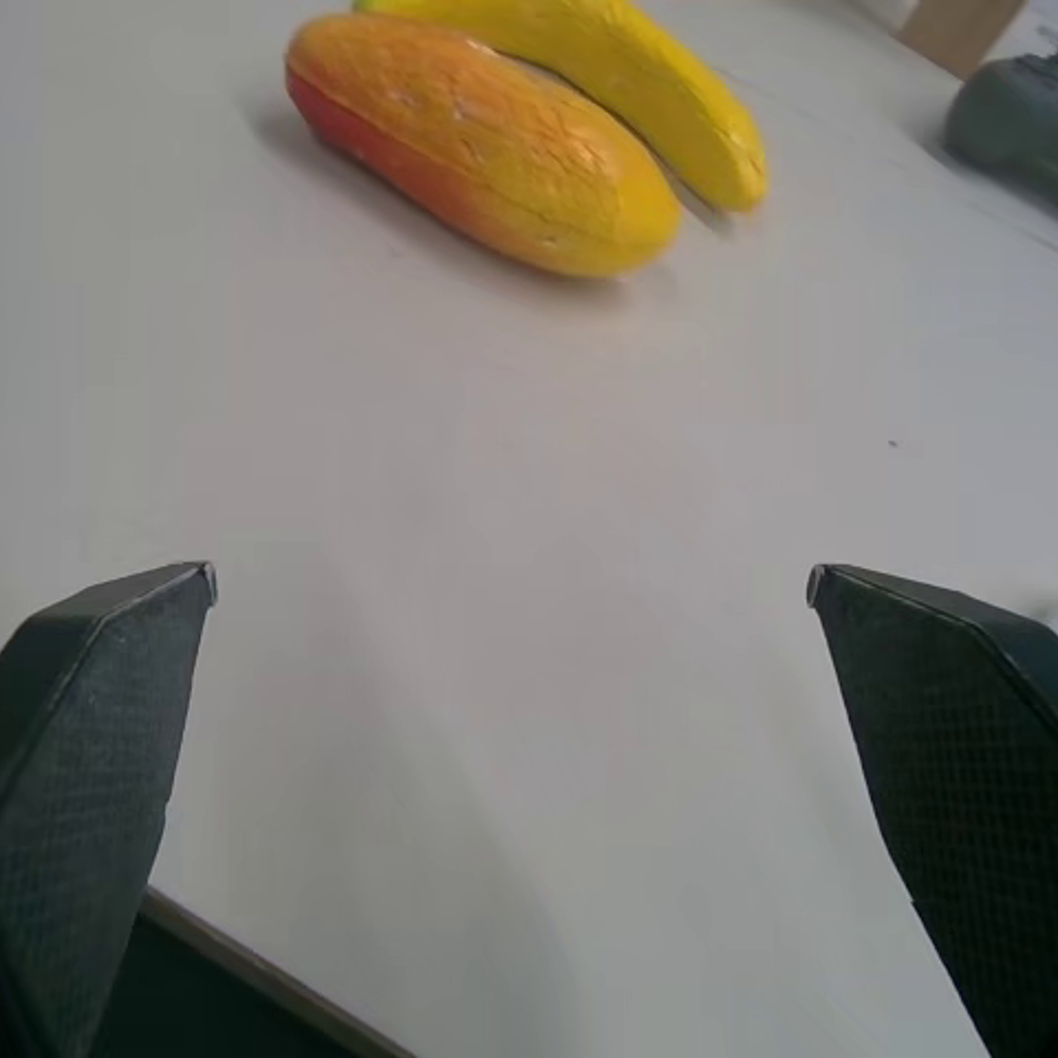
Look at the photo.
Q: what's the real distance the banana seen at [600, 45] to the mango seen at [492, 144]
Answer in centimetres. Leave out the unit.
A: 11.5
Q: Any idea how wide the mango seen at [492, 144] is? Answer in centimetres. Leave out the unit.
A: 4.4
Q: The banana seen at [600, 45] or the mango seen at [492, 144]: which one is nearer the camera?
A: mango
